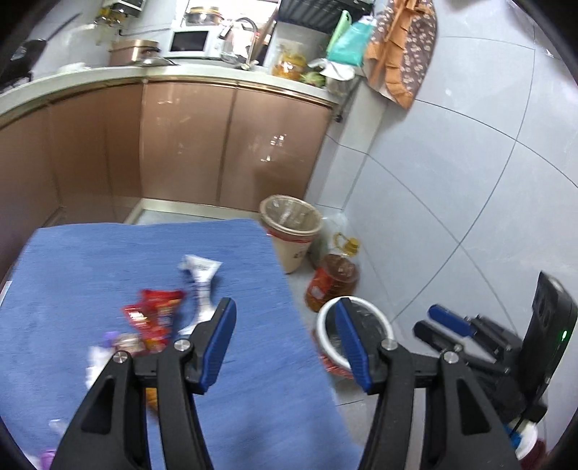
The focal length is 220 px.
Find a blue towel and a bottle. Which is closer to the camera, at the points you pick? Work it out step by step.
Blue towel: pixel (270, 411), depth ≈ 21.2 cm
Bottle: pixel (336, 276), depth ≈ 79.9 cm
Comparison: 21.2 < 79.9
Closer: blue towel
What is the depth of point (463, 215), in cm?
41.2
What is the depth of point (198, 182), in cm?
105.7
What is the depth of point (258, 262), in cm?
40.1
